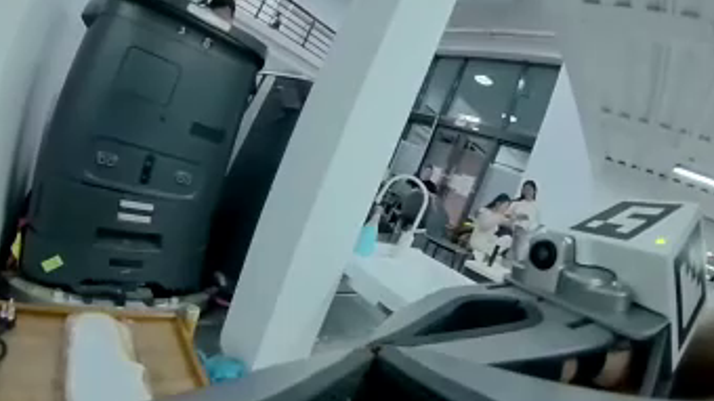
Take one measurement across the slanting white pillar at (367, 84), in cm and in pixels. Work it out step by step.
Physical size ≈ 27.5 cm
Edges: (326, 67), (411, 103)
Size in the image = √((411 - 326)² + (103 - 67)²) = 92 px
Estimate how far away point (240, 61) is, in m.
0.909
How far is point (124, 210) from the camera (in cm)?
77.3
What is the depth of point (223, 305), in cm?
117.3
